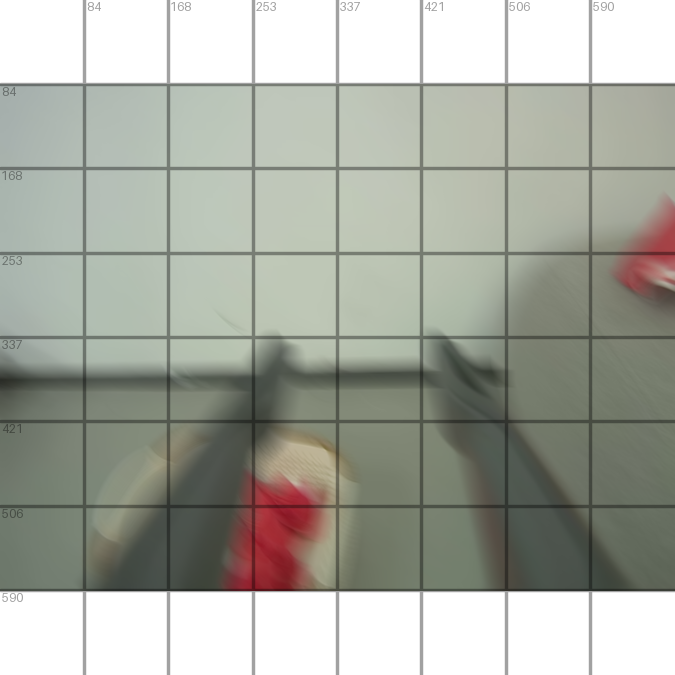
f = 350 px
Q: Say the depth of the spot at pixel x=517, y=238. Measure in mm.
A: 512 millimeters.
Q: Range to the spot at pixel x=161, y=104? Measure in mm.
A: 480 millimeters.
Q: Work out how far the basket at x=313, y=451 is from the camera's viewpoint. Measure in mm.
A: 498 millimeters.
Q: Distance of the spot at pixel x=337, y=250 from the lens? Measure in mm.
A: 580 millimeters.
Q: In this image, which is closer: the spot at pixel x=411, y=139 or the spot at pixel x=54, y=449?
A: The spot at pixel x=411, y=139.
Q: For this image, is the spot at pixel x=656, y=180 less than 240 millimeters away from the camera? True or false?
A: False.
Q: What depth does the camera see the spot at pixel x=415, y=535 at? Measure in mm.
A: 515 millimeters.
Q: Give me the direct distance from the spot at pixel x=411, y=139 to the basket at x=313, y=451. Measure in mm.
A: 446 millimeters.
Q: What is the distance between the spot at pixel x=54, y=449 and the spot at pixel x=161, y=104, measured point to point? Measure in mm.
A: 754 millimeters.
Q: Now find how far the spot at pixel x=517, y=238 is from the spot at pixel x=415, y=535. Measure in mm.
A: 466 millimeters.
